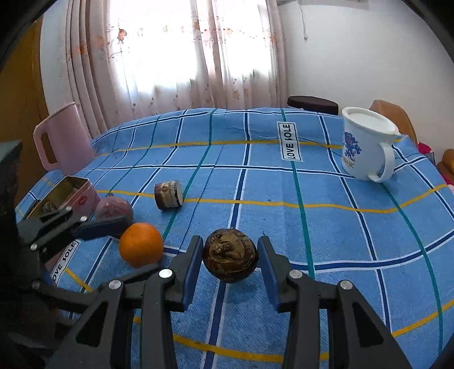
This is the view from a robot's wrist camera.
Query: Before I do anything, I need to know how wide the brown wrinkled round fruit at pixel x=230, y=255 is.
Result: Approx. 39 millimetres
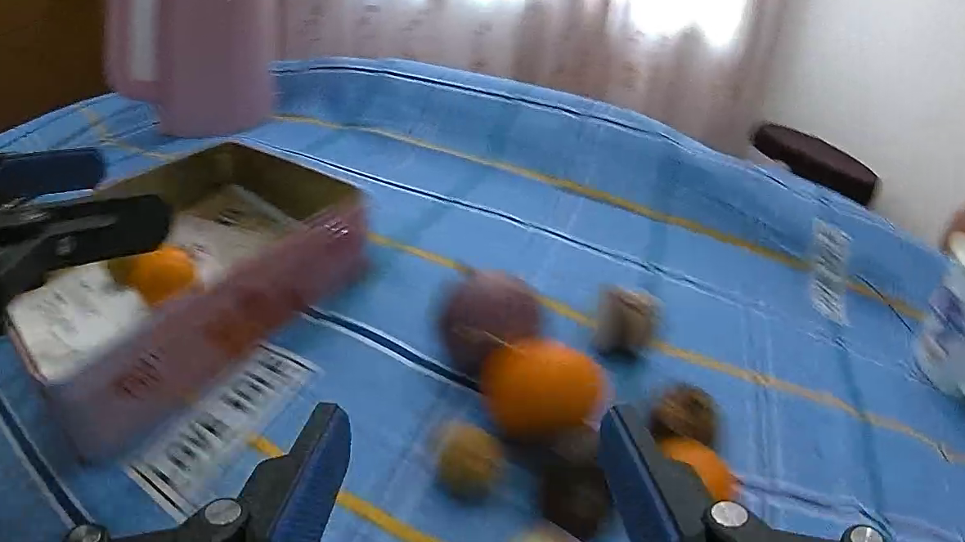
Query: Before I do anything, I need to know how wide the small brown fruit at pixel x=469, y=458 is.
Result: Approx. 25 millimetres
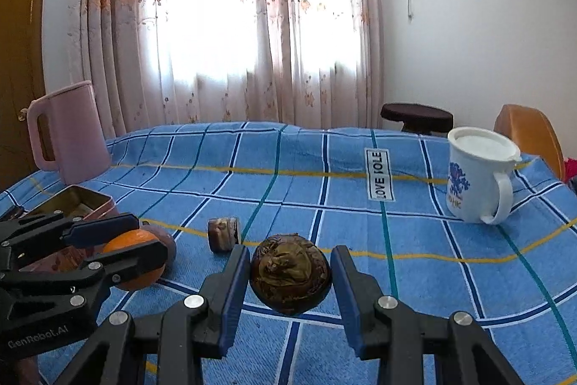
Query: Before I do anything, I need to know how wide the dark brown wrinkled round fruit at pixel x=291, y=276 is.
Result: Approx. 39 millimetres
